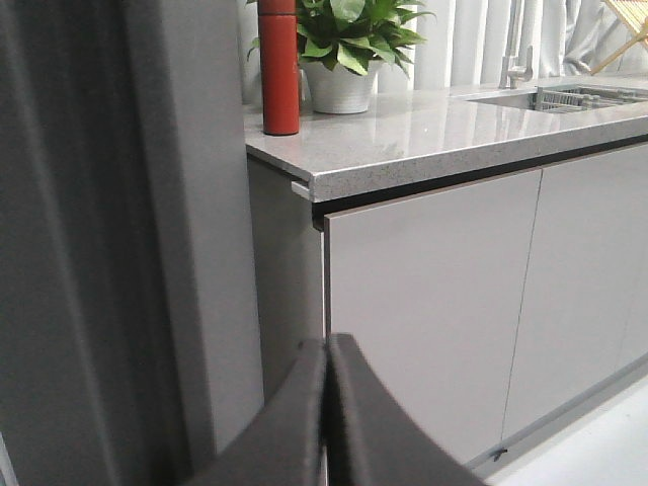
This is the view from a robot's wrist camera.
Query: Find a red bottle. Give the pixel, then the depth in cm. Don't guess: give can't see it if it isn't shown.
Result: (278, 66), 88.4 cm
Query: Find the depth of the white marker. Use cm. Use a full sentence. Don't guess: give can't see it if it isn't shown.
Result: can't see it
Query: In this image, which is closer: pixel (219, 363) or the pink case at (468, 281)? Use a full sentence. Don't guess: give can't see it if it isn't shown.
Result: can't see it
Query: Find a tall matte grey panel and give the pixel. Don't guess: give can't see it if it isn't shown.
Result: (102, 253)
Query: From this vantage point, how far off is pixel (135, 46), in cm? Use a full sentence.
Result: Pixel (135, 46) has a depth from the camera of 18.2 cm.
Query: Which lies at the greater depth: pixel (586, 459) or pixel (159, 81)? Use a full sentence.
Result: Comparing pixel (586, 459) with pixel (159, 81), the object at greater depth is pixel (586, 459).
